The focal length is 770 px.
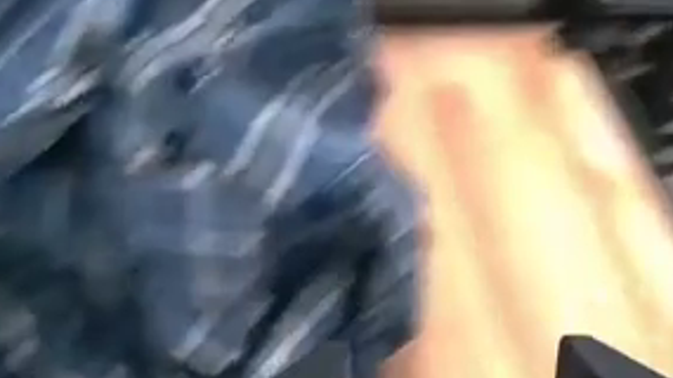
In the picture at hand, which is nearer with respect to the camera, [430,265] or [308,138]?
[308,138]

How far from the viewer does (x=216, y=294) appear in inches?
12.55

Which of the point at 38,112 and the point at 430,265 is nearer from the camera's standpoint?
the point at 38,112

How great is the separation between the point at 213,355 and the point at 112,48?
0.426 feet

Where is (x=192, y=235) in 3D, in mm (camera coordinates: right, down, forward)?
(-58, 19, 314)

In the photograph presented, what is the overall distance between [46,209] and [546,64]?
0.439 meters

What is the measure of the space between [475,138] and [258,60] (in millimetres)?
270

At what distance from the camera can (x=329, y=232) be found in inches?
13.28

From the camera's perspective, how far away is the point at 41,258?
339mm

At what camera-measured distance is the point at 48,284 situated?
0.349 m

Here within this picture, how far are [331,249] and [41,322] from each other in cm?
13.9

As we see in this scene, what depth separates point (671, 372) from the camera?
16.68 inches

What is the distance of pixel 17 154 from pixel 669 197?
0.426m

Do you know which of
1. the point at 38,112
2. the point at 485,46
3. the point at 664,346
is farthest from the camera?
the point at 485,46

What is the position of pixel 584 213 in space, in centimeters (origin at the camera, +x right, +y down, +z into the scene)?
(17.0, 1.7, 51.3)

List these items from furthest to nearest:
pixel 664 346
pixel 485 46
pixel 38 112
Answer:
pixel 485 46 > pixel 664 346 > pixel 38 112

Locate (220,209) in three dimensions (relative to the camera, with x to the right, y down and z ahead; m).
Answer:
(-0.046, 0.009, 0.315)

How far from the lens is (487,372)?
41.7cm

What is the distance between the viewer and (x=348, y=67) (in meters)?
0.336

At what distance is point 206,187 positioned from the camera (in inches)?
12.35

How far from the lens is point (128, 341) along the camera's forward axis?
35.4 cm

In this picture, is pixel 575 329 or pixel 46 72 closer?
pixel 46 72

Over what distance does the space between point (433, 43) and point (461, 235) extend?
21.0 centimetres
